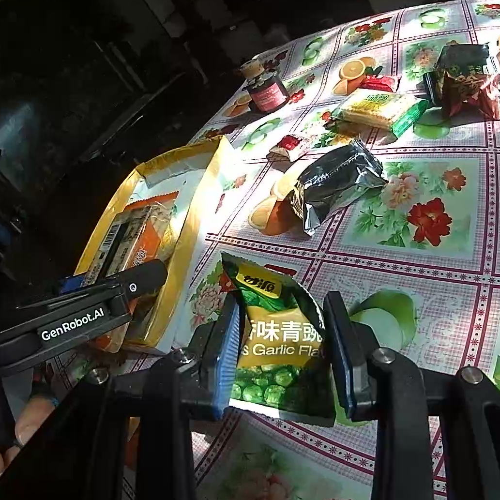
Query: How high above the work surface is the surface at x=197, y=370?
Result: Approximately 10.7 centimeters
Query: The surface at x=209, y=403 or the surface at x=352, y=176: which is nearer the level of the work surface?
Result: The surface at x=352, y=176
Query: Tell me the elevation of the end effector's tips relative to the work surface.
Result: Approximately 6.5 centimeters
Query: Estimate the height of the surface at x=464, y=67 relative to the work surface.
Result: Approximately 3.0 centimeters
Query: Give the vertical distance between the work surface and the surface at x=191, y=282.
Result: Approximately 0.0 centimeters
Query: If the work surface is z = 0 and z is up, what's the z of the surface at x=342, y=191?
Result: Approximately 1.6 centimeters
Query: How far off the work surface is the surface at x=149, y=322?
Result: Approximately 3.0 centimeters
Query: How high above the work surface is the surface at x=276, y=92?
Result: Approximately 2.8 centimeters
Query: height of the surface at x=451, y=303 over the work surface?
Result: Approximately 0.0 centimeters
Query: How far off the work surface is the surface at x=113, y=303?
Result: Approximately 10.5 centimeters
